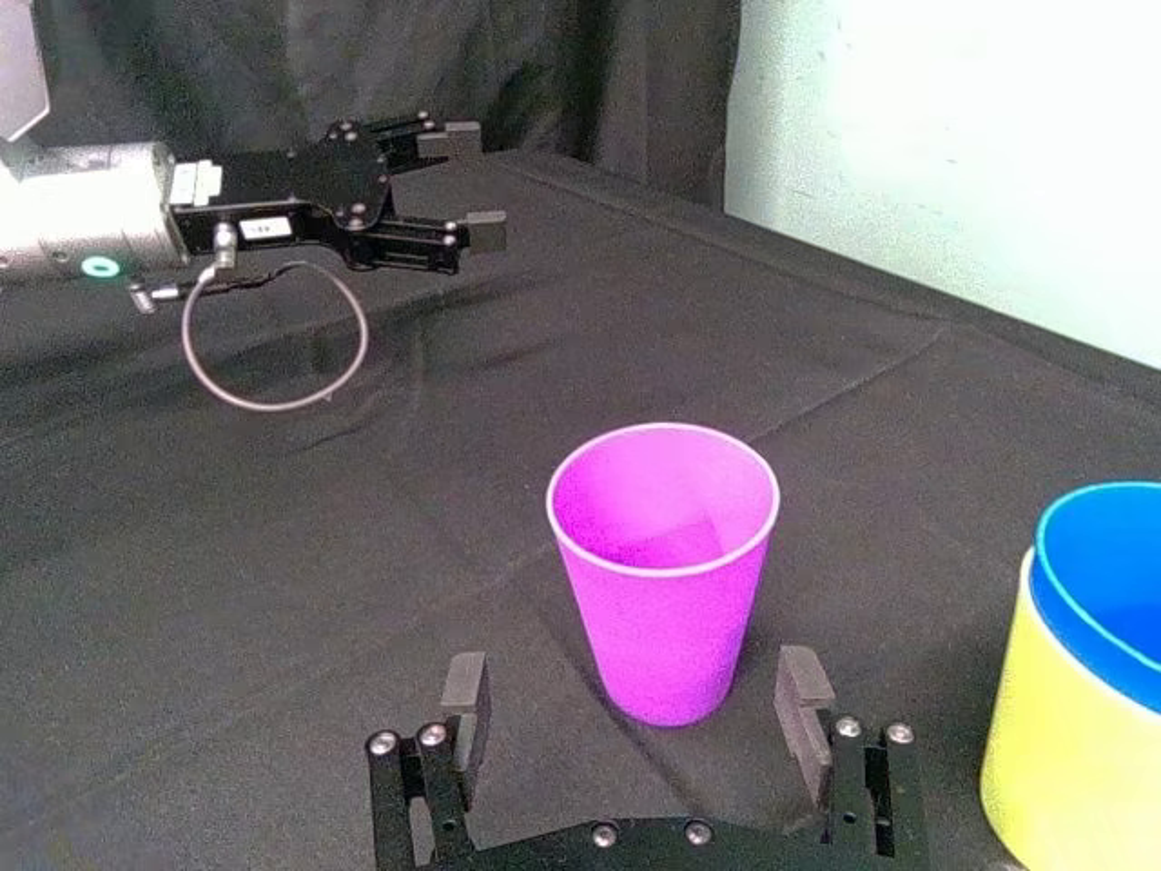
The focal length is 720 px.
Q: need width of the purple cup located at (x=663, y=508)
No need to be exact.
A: 6 cm.
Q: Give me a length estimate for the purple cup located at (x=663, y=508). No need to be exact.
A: 9 cm.
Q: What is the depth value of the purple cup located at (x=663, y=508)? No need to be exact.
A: 24 cm.
